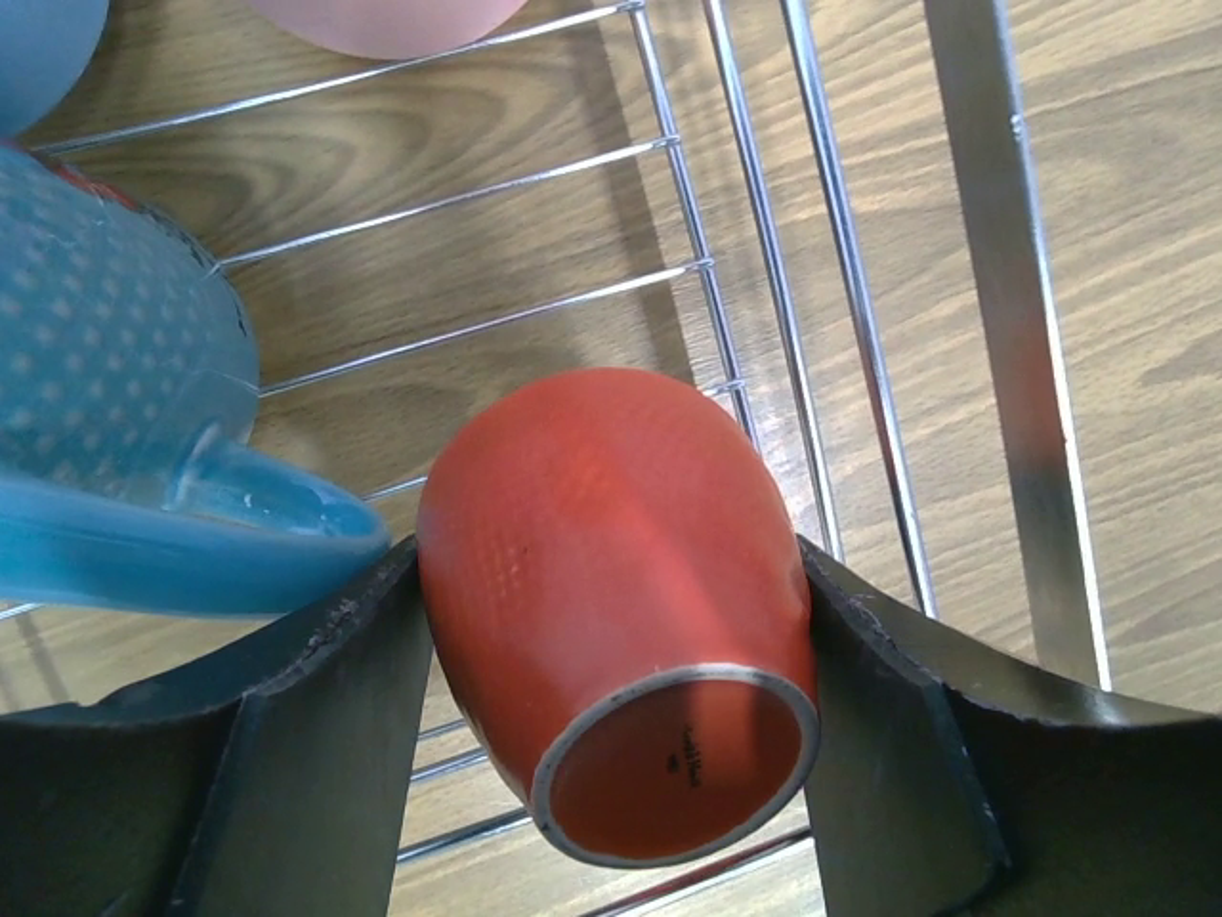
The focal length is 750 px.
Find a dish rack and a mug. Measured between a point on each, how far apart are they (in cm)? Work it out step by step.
Dish rack: pixel (969, 39), depth ≈ 9.6 cm
Mug: pixel (617, 593), depth ≈ 10.1 cm
Offset across the image ≈ 8.6 cm
Depth offset = 10.1 − 9.6 = 0.5 cm
Straight-line distance = √(offset across the image² + depth offset²) = √(8.6² + 0.5²) = 8.6 cm
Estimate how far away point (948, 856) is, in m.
0.072
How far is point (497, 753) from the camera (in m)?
0.107
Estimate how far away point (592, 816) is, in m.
0.106
